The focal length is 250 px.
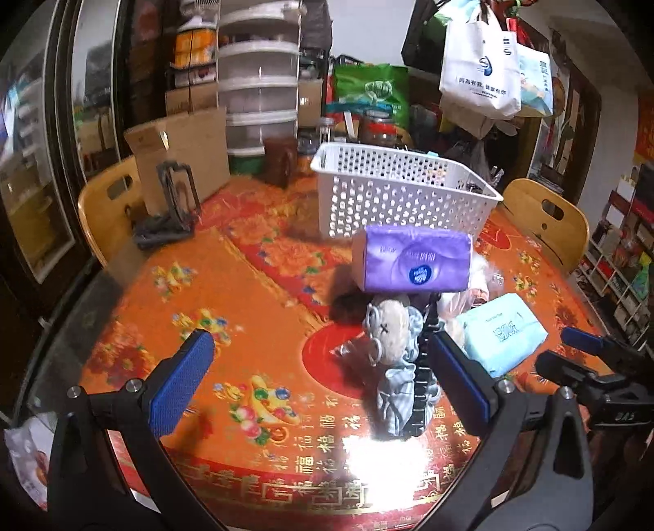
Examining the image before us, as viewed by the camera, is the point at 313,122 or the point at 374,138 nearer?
the point at 374,138

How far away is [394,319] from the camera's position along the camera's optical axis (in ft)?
0.62

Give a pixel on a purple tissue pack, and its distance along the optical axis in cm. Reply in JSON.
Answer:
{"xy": [413, 266], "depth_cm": 23.6}

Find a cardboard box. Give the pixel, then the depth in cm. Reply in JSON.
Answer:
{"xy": [180, 155], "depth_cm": 39.4}

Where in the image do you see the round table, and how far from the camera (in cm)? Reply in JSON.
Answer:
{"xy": [229, 294], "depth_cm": 30.4}

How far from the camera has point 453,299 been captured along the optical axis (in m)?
0.29

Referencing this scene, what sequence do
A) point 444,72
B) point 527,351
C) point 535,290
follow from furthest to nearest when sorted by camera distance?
point 444,72
point 535,290
point 527,351

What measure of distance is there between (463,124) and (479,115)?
3.44 inches

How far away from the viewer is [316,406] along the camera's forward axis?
201 mm

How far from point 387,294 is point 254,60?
2.053 feet

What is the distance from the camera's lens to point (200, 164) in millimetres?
461

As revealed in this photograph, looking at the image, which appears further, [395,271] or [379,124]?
[379,124]

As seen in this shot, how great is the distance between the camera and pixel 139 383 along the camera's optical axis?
0.06 metres

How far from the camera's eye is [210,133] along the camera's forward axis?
1.536 feet

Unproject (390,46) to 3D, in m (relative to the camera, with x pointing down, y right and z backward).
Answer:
(-1.244, 0.412, -1.047)

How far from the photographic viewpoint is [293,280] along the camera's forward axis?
0.33m

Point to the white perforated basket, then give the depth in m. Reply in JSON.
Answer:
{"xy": [401, 196], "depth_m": 0.325}

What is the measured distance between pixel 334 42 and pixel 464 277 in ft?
4.82

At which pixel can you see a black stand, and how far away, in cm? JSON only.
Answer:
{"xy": [172, 213], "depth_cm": 35.3}

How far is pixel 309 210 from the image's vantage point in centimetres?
49.1

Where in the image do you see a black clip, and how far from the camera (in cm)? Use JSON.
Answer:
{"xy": [420, 388], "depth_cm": 17.3}

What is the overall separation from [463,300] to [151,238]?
492 millimetres

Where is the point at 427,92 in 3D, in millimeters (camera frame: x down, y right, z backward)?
(-954, 618, -1124)
